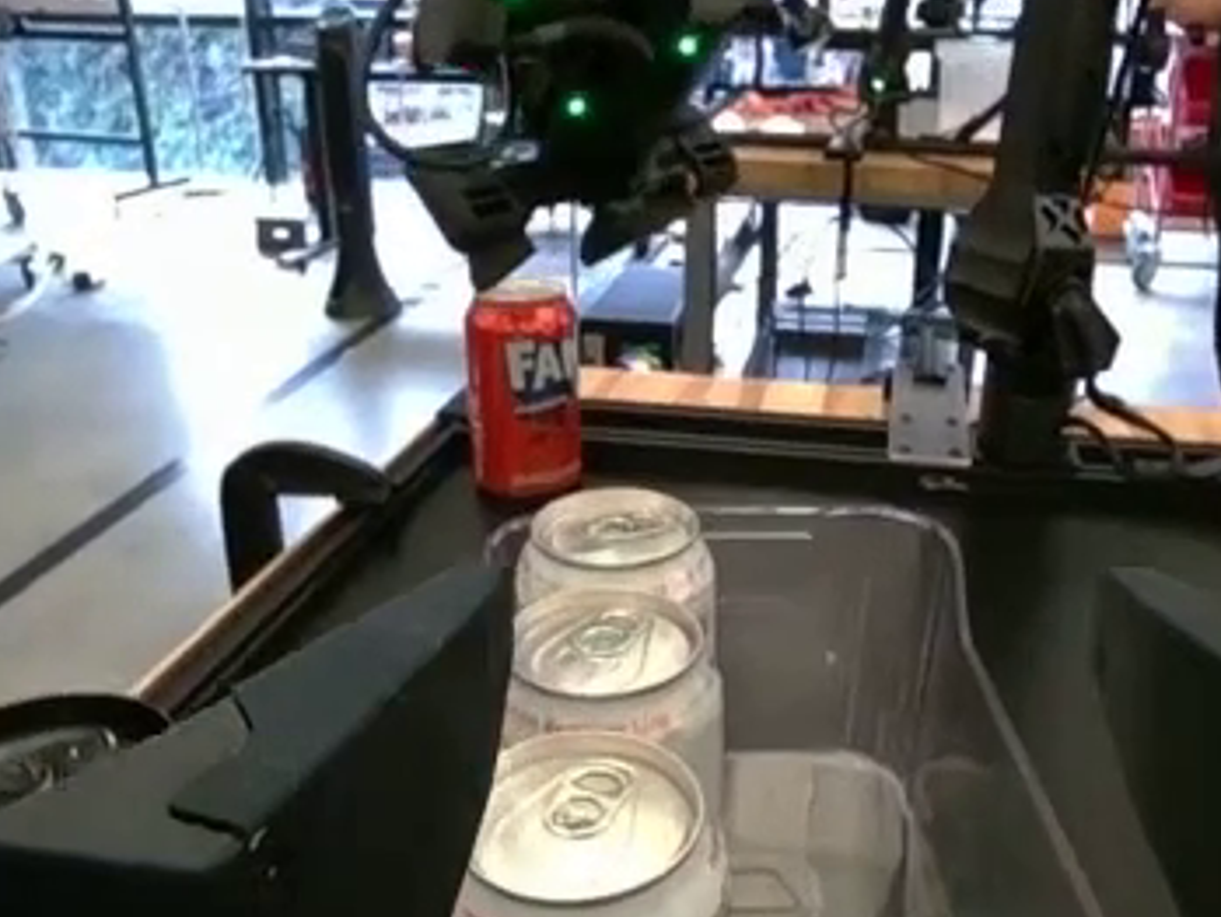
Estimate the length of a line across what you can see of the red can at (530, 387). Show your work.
Real span ≈ 6.1 cm
Edge pixels: (471, 390), (576, 386)
Span in the image = √((576 − 471)² + (390 − 386)²) = 105 px
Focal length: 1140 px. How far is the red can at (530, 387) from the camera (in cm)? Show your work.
Distance = focal length × real span / span in the image = 1140 × 6.1 / 105 = 66.2 cm
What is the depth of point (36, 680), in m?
1.900
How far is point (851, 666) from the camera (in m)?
0.457
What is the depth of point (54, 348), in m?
3.464
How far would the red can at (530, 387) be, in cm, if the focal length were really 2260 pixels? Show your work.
Distance = focal length × real span / span in the image = 2260 × 6.1 / 105 = 131.3 cm
